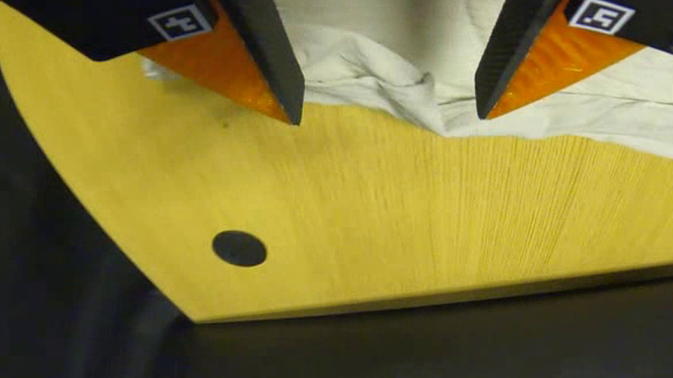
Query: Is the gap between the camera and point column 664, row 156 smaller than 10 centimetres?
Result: no
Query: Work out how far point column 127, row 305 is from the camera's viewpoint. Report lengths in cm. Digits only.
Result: 49.4
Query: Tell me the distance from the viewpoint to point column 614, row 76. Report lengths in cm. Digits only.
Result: 18.7
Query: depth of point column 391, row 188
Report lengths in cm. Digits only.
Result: 29.3
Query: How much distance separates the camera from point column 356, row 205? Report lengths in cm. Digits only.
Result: 30.7
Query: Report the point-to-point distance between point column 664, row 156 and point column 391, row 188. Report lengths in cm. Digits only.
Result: 24.5
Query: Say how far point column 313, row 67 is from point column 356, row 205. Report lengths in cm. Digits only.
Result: 13.7
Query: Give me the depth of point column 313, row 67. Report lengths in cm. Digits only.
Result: 22.4
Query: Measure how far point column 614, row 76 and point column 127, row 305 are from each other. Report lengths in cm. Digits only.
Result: 66.6
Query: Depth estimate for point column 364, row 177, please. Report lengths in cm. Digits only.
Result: 28.7
